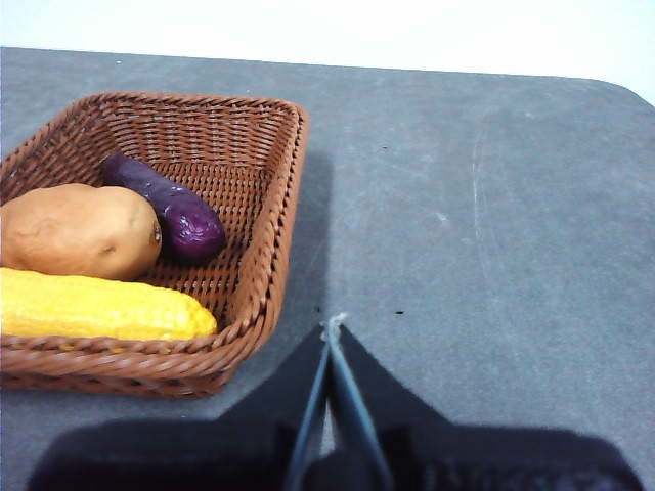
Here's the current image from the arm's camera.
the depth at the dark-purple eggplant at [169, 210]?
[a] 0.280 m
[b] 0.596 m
a
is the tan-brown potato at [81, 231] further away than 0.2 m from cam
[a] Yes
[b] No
a
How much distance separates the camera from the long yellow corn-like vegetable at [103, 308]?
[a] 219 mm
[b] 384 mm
a
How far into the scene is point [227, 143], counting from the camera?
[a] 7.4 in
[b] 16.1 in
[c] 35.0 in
b
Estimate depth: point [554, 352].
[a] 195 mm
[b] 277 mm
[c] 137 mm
b
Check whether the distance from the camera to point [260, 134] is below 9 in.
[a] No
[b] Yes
a
